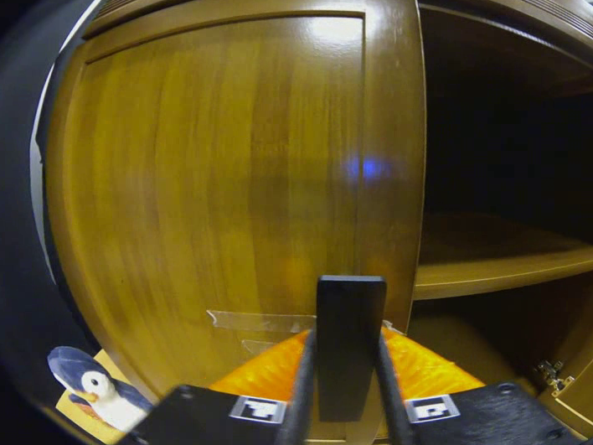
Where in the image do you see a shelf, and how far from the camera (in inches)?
(504, 266), 6.0 in
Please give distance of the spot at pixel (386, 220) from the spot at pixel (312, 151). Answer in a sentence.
A string stretched from the spot at pixel (386, 220) to the spot at pixel (312, 151) would measure 2.2 in.
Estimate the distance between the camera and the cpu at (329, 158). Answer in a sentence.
I don't see any cpu in this image.
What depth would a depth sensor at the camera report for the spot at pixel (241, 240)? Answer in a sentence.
The range from the camera to the spot at pixel (241, 240) is 5.9 in.
